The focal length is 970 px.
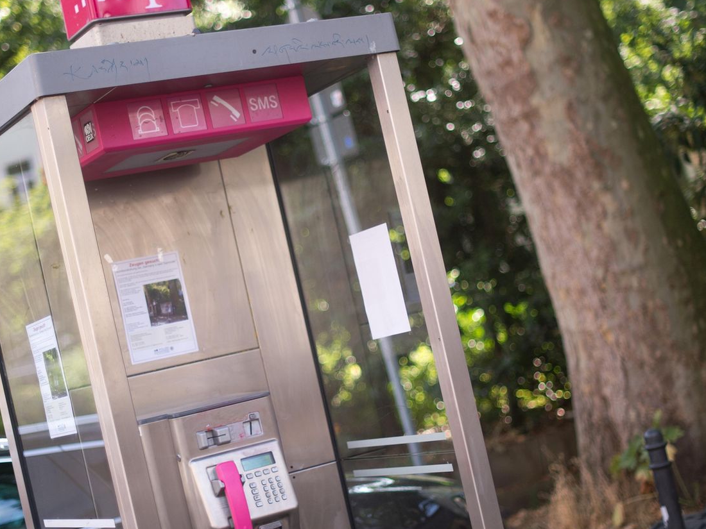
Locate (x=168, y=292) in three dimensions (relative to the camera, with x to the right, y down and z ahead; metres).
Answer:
(-0.85, 0.13, 4.43)

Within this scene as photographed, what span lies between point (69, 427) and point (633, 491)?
14.2 feet

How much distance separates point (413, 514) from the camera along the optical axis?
5025mm

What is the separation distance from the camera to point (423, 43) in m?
10.1

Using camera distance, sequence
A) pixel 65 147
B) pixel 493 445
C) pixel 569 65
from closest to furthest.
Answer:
pixel 65 147 < pixel 569 65 < pixel 493 445

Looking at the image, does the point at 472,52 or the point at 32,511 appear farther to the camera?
the point at 472,52

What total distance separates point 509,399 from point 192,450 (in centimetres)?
664

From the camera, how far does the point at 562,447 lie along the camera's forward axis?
9847mm

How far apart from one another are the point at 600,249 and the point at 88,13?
163 inches

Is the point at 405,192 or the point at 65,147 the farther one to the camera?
the point at 405,192

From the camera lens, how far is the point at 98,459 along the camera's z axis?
3682 mm

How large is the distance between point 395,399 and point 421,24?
6437mm

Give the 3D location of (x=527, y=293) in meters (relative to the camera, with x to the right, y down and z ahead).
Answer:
(1.78, 0.29, 9.98)

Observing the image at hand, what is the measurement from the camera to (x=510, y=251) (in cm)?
1015

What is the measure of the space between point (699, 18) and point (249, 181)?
6.61m

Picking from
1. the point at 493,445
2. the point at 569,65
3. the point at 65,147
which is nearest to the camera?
the point at 65,147

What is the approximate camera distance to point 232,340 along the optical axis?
4556mm

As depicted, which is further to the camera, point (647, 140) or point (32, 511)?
point (647, 140)

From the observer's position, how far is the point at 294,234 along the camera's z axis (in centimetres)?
472

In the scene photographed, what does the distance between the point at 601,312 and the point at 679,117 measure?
304cm

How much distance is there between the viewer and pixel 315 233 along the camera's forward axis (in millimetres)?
4621

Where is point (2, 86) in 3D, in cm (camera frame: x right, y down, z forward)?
(-124, -63, 340)

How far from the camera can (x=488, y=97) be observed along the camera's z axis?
23.0ft
